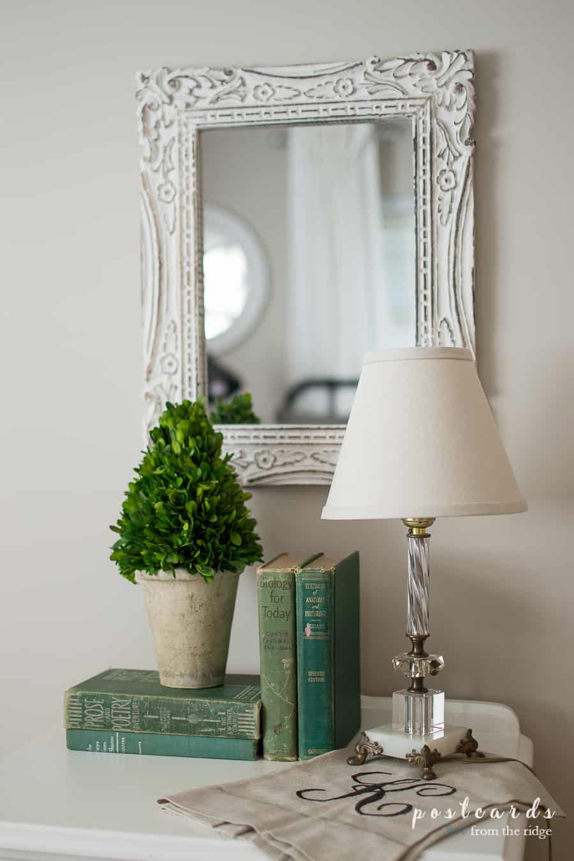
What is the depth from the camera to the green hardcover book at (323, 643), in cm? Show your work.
Opposite edges: (325, 557), (324, 754)
Actual span across the view ≈ 26.9 cm
Apparent span = √((325 - 324)² + (754 - 557)²) = 197 px
Focal length ≈ 850 px
Depth = focal length × actual span / apparent span = 850 × 26.9 / 197 = 116.1 cm
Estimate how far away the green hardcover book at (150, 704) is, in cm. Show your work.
Opposite edges: (64, 699), (261, 708)
Actual span across the view ≈ 28.1 cm
Apparent span = √((261 - 64)² + (708 - 699)²) = 197 px
Depth = focal length × actual span / apparent span = 850 × 28.1 / 197 = 121.2 cm
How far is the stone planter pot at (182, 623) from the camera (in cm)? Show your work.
Opposite edges: (184, 571), (184, 689)
Actual span across the view ≈ 17.5 cm
Apparent span = 689 - 571 = 118 px
Depth = focal length × actual span / apparent span = 850 × 17.5 / 118 = 126.1 cm
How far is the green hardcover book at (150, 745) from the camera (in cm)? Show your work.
Opposite edges: (66, 740), (258, 749)
Actual span across the view ≈ 27.3 cm
Apparent span = √((258 - 66)² + (749 - 740)²) = 192 px
Depth = focal length × actual span / apparent span = 850 × 27.3 / 192 = 120.9 cm
